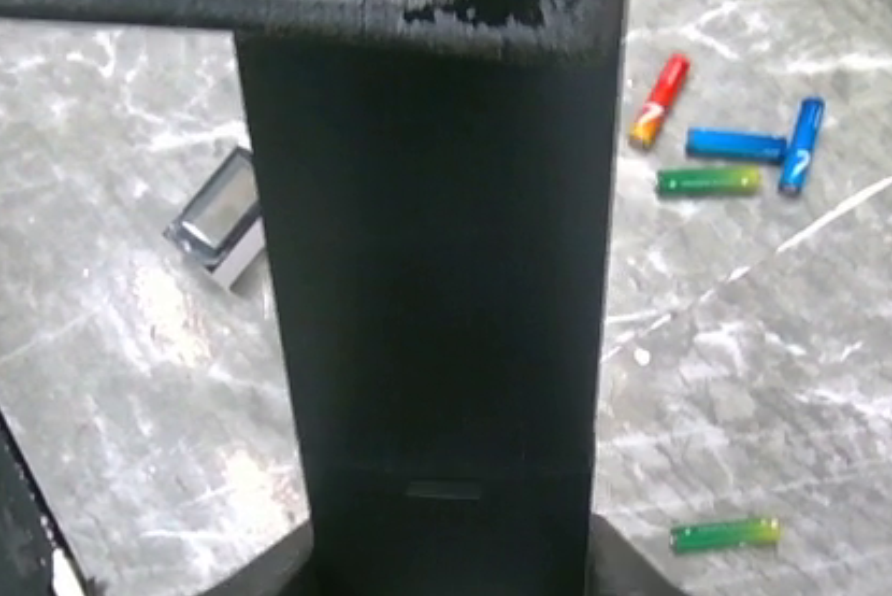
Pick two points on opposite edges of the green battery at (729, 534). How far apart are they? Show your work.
True span ~ 4.4 cm
Opposite edges: (671, 540), (780, 530)
Span in the image = sqrt((780 - 671)**2 + (540 - 530)**2) = 109 px
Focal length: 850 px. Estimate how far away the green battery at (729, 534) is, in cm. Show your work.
Depth = focal length * true span / span in the image = 850 * 4.4 / 109 = 34.3 cm
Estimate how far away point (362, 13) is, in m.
0.070
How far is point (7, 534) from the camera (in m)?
0.366
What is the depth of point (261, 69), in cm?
8.6
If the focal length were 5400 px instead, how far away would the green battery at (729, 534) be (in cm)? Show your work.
Depth = focal length * true span / span in the image = 5400 * 4.4 / 109 = 218.0 cm
